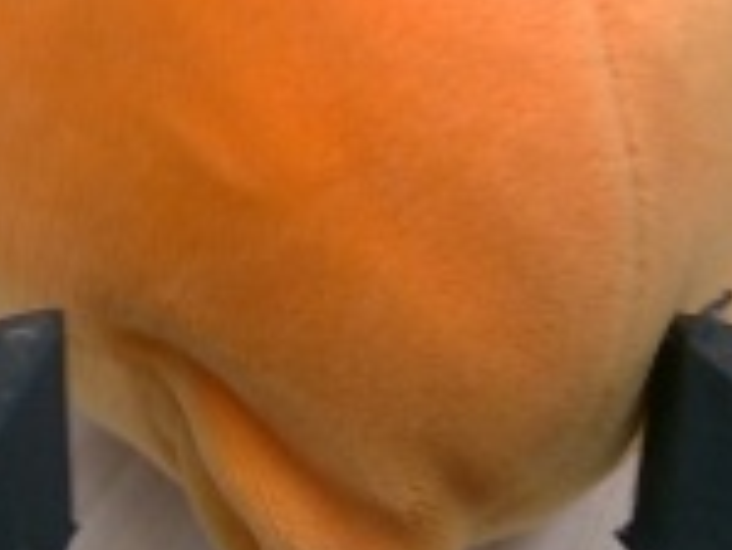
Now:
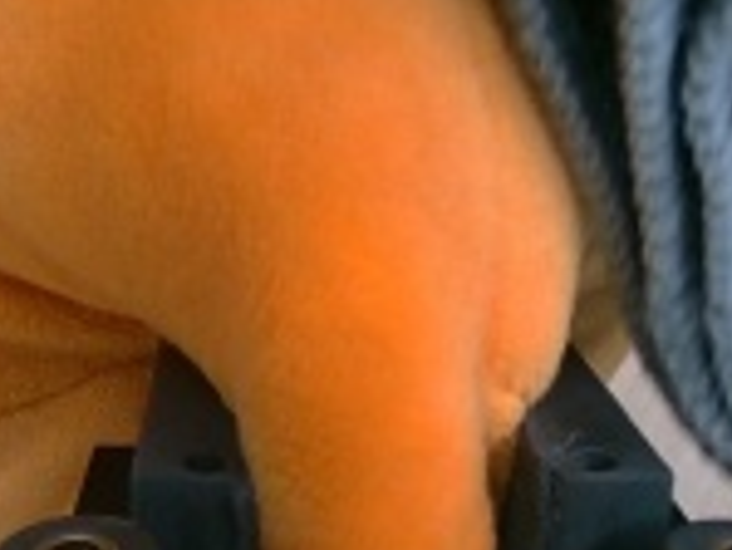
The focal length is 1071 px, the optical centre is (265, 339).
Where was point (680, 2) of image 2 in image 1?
moved
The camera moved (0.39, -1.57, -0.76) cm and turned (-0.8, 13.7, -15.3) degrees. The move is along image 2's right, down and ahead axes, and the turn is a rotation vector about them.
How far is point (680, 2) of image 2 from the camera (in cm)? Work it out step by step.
In image 1: it moved, so can't triangulate
Estimated depth ~ 8.0 cm
